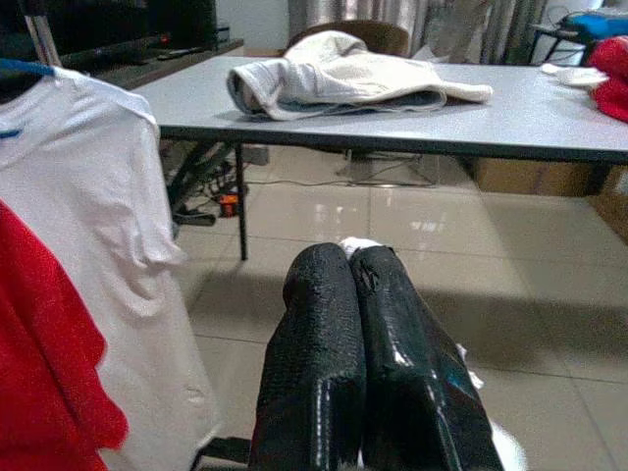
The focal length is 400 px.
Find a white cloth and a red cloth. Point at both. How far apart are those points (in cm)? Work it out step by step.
White cloth: at (81, 177), depth ≈ 42.7 cm
Red cloth: at (609, 58), depth ≈ 68.7 cm
Offset in the image plane ≈ 79.3 cm
Depth offset = 68.7 - 42.7 = 26.0 cm
Total distance = √(offset in the image plane² + depth offset²) = √(79.3² + 26.0²) = 83.5 cm
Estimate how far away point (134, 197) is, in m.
0.465
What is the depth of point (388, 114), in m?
0.659
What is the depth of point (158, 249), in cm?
49.3
